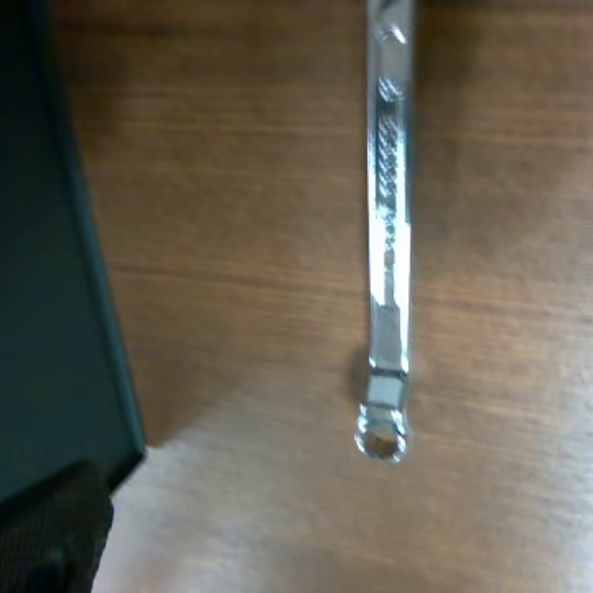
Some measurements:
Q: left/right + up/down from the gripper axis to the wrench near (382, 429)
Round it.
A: Right: 0.01m / down: 0.04m
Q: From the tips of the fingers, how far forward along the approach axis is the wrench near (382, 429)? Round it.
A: 0.07m
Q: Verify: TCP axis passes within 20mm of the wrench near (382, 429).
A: Nope
